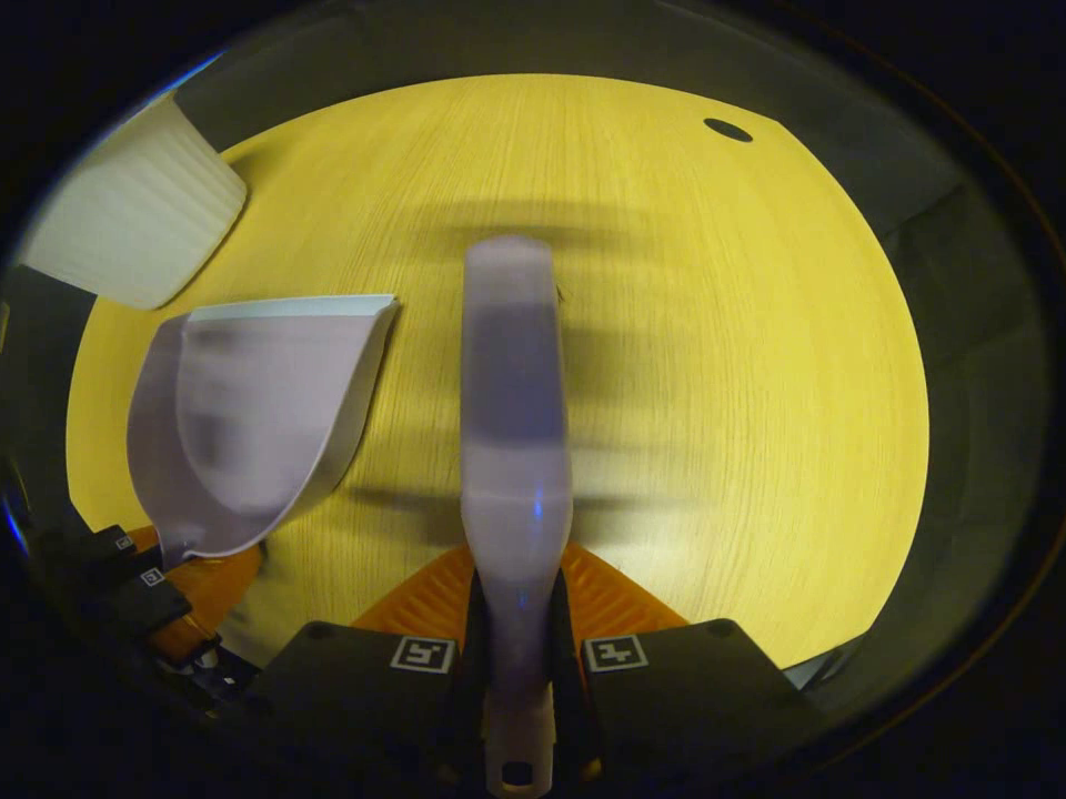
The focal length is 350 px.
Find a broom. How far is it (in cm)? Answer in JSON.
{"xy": [513, 411], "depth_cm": 10.4}
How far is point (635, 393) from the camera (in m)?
0.160
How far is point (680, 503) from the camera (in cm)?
15.3
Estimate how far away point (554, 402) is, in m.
0.106
